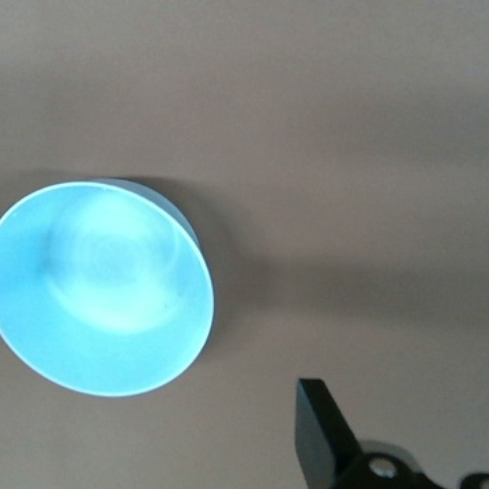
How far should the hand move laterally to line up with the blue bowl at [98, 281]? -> Left 3.6 cm
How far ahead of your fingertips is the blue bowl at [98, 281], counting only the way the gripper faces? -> 14.4 cm
